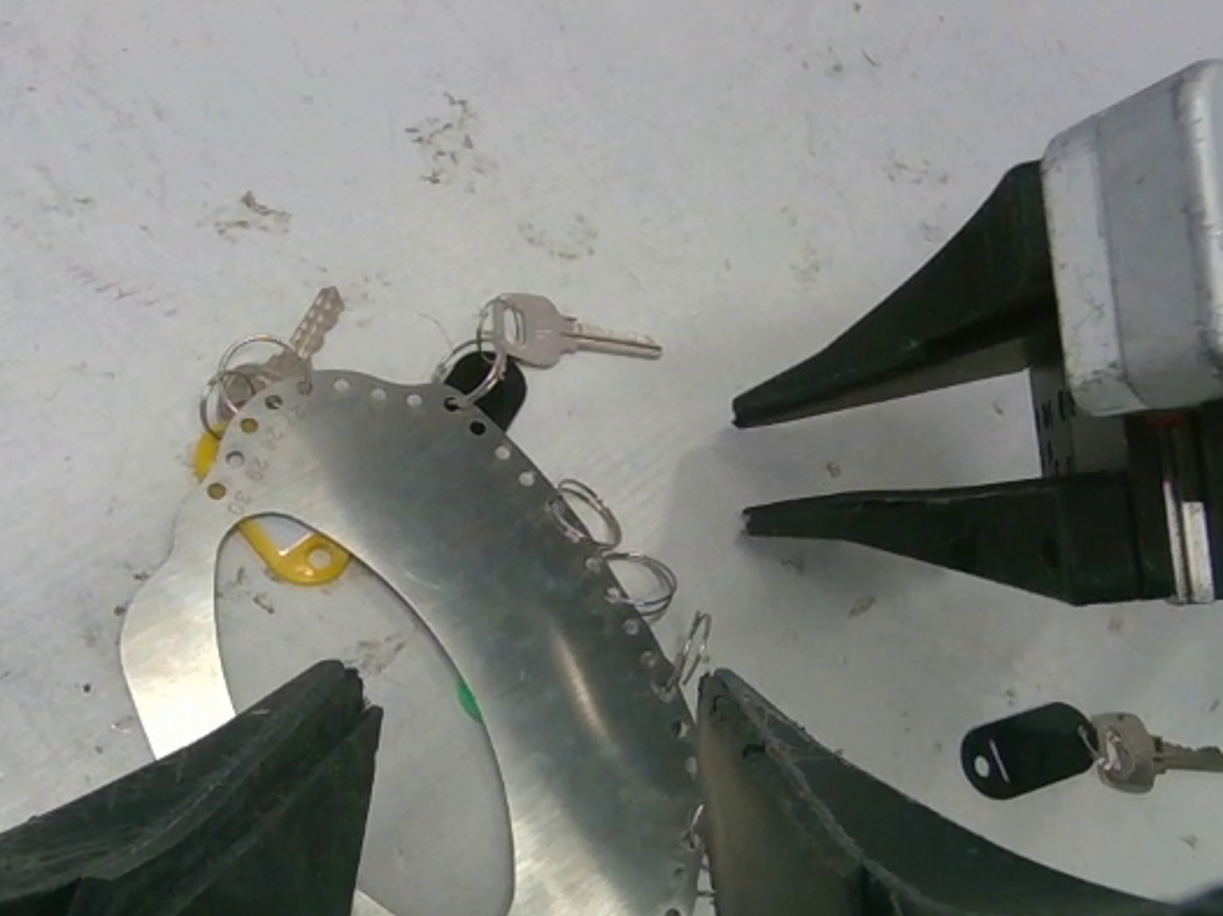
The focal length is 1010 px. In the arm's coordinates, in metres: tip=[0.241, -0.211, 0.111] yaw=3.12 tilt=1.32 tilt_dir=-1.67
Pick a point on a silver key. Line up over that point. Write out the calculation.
Silver key: pixel (535, 335)
Spot straight below the gripper: (408, 809)
Error right in the image ≈ 0.027 m
Error up in the image ≈ 0.139 m
Image right, in the arm's axes = (cos(yaw), sin(yaw)) = (cos(3.12), sin(3.12)) = (-1.000, 0.022)
Image up, in the arm's axes = (-sin(yaw), cos(yaw)) = (-0.022, -1.000)
Move = error right × image right + error up × image up = 0.027 × (-1.000, 0.022) + 0.139 × (-0.022, -1.000) = (-0.030, -0.138) m
Goal = tip + move = (0.241, -0.211) + (-0.030, -0.138) = (0.211, -0.349) m
Length of the move = √((-0.030)² + (-0.138)²) = 0.141 m
Lined up before the move (within 0.02 m)? 0.141 ≥ 0.02, so no
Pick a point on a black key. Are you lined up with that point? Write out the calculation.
Black key: pixel (1028, 749)
Spot straight below the gripper: (408, 809)
Error right in the image ≈ 0.180 m
Error up in the image ≈ 0.029 m
Image right, in the arm's axes = (cos(yaw), sin(yaw)) = (cos(3.12), sin(3.12)) = (-1.000, 0.022)
Image up, in the arm's axes = (-sin(yaw), cos(yaw)) = (-0.022, -1.000)
Move = error right × image right + error up × image up = 0.180 × (-1.000, 0.022) + 0.029 × (-0.022, -1.000) = (-0.181, -0.025) m
Goal = tip + move = (0.241, -0.211) + (-0.181, -0.025) = (0.060, -0.236) m
Length of the move = √((-0.181)² + (-0.025)²) = 0.183 m
Lined up (within 0.02 m)? 0.183 ≥ 0.02, so no
